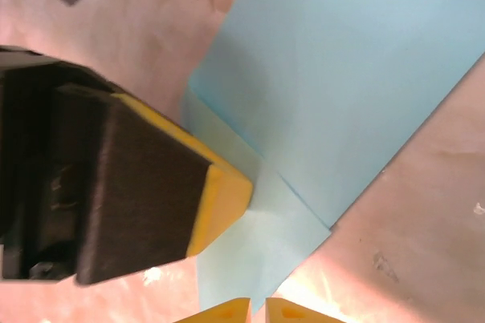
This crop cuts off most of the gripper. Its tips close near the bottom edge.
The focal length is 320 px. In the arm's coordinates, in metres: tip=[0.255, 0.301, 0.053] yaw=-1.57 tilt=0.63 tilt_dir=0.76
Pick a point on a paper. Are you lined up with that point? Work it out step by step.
Paper: at (325, 83)
Spot straight below the gripper: (303, 277)
Gap right in the picture ≈ 0.010 m
Gap up in the picture ≈ 0.078 m
Picture right, in the arm's axes = (cos(yaw), sin(yaw)) = (cos(-1.57), sin(-1.57)) = (0.001, -1.000)
Picture up, in the arm's axes = (-sin(yaw), cos(yaw)) = (1.000, 0.001)
Move = gap right * picture right + gap up * picture up = 0.010 * (0.001, -1.000) + 0.078 * (1.000, 0.001) = (0.078, -0.010) m
New position = tip + move = (0.255, 0.301) + (0.078, -0.010) = (0.333, 0.291) m
Distance to move = sqrt(0.078^2 + (-0.010)^2) = 0.079 m
Lined up (within 0.02 m)? 0.079 >= 0.02, so no
